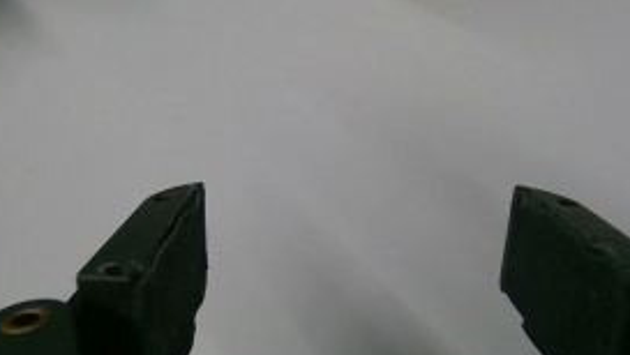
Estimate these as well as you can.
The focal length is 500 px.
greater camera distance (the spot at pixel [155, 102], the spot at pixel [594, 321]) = The spot at pixel [155, 102].
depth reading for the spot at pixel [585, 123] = 16cm.
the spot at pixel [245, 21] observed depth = 23cm.
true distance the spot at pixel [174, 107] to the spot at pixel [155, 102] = 1cm.
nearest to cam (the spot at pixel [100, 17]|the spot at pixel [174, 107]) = The spot at pixel [174, 107].
